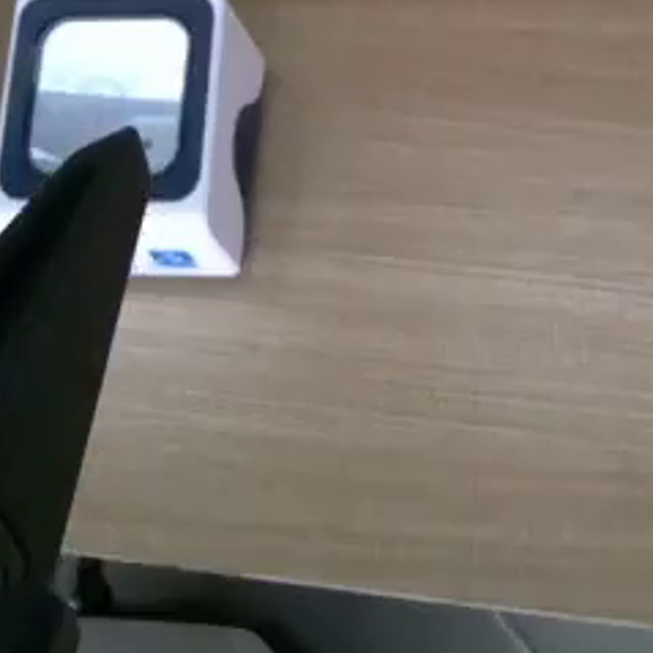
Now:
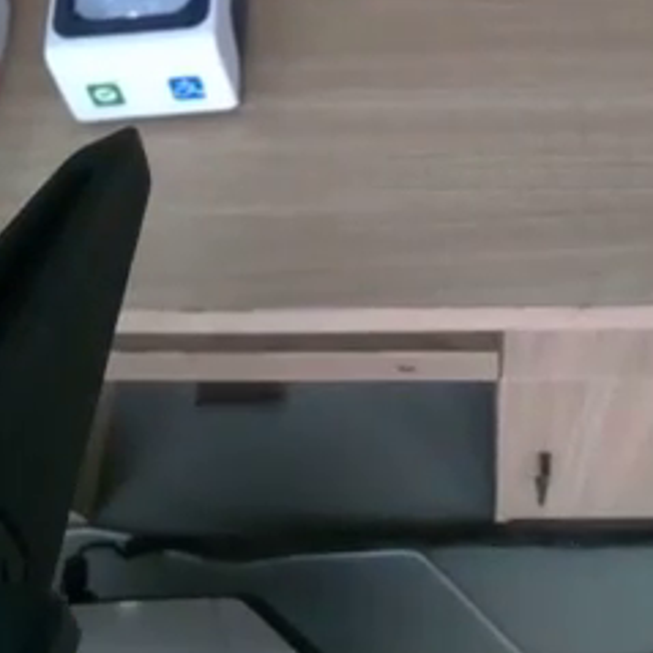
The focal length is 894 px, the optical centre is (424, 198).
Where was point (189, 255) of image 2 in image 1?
[167, 491]
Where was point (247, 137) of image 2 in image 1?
[250, 316]
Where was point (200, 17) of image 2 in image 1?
[188, 188]
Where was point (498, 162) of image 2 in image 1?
[569, 393]
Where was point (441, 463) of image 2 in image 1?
hidden
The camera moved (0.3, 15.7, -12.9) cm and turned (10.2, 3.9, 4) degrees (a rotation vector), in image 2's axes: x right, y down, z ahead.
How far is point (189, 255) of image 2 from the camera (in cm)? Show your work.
Same point in image 1: (167, 491)
Lens distortion: small
Without the rotation = (167, 491) rotated by (-10.2, -3.9, -4) degrees = (105, 712)
Parallax in y = 712 − 255 = 457 px
Pixels from centre = 712 − 198 = 514 px
Depth = (focal length × move down − pixels from centre × move ahead) ÷ parallax = (894 × 15.7 − 514 × (-12.9)) ÷ 457 = (14035.8 − (-6630.6)) ÷ 457 = 20666.4 ÷ 457 = 45.2 cm
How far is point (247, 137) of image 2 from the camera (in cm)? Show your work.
Same point in image 1: (250, 316)
Lens distortion: small
Without the rotation = (250, 316) rotated by (-10.2, -3.9, -4) degrees = (192, 502)
Parallax in y = 502 − 137 = 365 px
Pixels from centre = 502 − 198 = 304 px
Depth = (focal length × move down − pixels from centre × move ahead) ÷ parallax = (894 × 15.7 − 304 × (-12.9)) ÷ 365 = (14035.8 − (-3921.6)) ÷ 365 = 17957.4 ÷ 365 = 49.2 cm
